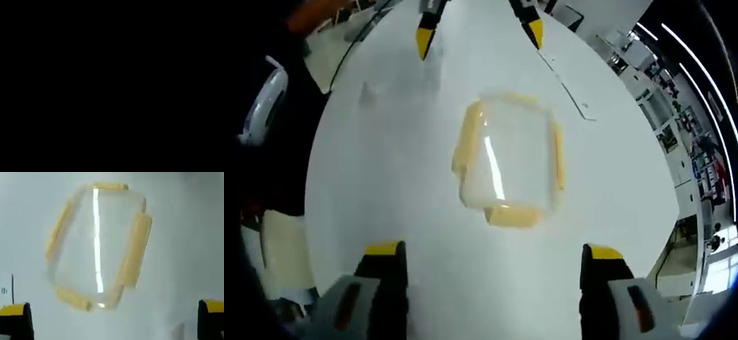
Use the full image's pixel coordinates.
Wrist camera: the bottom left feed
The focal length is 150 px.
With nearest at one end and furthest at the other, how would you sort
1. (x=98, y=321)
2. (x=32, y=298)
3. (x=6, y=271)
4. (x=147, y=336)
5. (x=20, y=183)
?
(x=147, y=336) < (x=98, y=321) < (x=32, y=298) < (x=6, y=271) < (x=20, y=183)

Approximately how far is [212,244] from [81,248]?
21.7cm

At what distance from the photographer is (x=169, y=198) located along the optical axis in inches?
8.81

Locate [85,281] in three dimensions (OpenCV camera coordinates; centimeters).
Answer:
(-4.2, 4.2, 23.0)

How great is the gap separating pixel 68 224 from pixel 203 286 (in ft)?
0.83

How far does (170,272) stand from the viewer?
203mm

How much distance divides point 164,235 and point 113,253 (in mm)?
84

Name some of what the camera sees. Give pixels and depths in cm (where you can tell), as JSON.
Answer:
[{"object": "clear plastic storage box", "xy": [95, 246]}, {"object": "white table", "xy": [207, 230], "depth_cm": 19.8}]

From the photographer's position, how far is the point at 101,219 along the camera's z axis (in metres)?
0.25

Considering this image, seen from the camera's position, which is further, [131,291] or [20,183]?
[20,183]

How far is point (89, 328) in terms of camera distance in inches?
8.40

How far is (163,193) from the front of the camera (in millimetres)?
228

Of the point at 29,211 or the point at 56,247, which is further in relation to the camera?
the point at 29,211

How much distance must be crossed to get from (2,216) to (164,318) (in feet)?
1.52

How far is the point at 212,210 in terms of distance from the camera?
0.20 meters

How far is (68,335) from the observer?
0.22 metres

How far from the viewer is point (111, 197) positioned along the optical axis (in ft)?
0.82

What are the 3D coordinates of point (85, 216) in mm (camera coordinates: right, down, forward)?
(-48, -70, 254)
